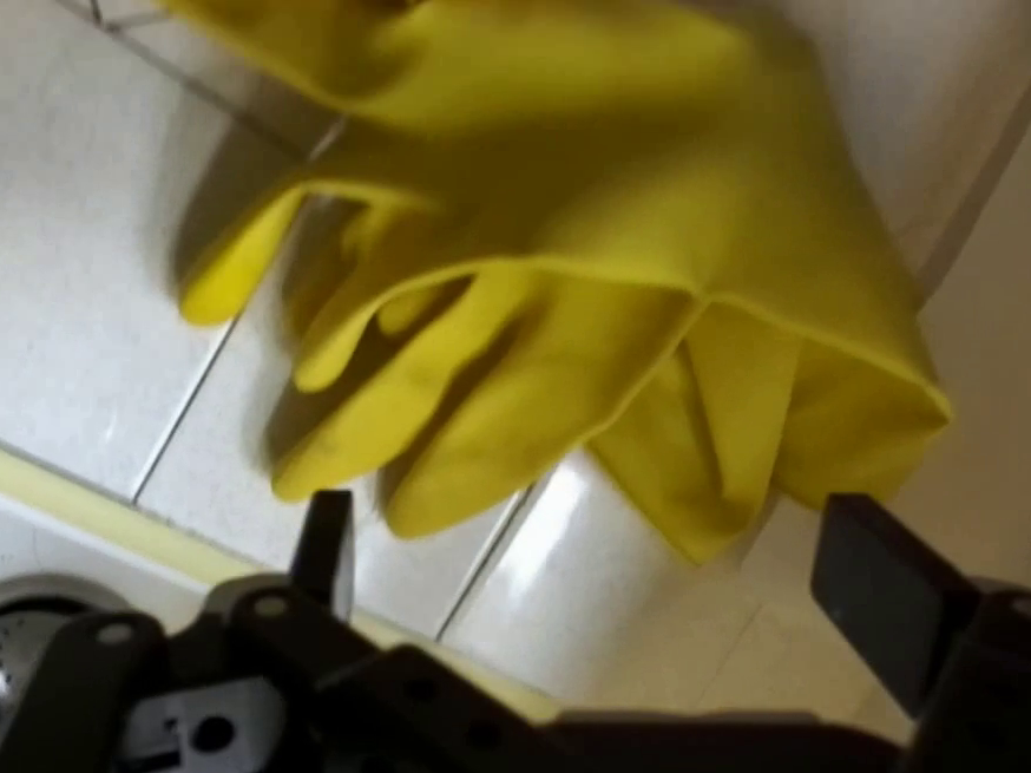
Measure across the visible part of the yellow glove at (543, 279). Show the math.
True size ~ 21.3 cm
Endpoints: (190, 279), (907, 279)
Size in pixels = 907 - 190 = 717 px
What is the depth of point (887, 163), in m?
0.291
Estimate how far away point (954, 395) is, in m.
0.311
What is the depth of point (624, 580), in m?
0.313
